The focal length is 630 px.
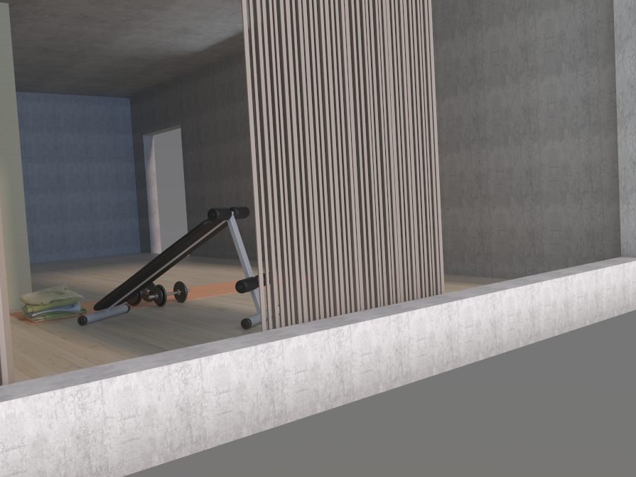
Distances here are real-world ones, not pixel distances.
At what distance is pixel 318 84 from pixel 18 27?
17.5 ft

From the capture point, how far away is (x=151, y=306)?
4.98 m

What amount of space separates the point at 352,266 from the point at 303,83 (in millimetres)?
826

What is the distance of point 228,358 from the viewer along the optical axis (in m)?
2.16

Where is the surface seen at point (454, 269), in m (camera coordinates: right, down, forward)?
(1.26, 0.28, 5.82)

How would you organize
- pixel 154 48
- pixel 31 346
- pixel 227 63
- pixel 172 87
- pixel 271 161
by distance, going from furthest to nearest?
pixel 172 87 → pixel 227 63 → pixel 154 48 → pixel 31 346 → pixel 271 161

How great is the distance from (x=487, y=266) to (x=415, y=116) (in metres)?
2.82

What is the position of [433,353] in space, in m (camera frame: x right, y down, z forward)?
(0.52, 0.51, 2.83)

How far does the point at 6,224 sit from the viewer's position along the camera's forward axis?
5.15 meters

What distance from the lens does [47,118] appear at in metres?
10.3

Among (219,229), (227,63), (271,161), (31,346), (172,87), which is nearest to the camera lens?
(271,161)

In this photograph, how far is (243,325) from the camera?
3.83 metres

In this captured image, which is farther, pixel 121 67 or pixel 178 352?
pixel 121 67

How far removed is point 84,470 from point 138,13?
5.55 metres

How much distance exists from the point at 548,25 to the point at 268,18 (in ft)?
10.5

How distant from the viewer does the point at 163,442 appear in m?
2.01

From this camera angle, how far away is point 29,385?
186 cm

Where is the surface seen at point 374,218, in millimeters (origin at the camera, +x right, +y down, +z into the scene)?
(259, -91, 2870)

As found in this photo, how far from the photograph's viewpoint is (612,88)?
4.56 metres

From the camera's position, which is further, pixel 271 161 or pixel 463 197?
pixel 463 197

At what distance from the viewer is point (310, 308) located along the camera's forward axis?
2649mm

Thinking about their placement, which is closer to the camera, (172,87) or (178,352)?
(178,352)

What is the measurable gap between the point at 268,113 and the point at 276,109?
1.5 inches
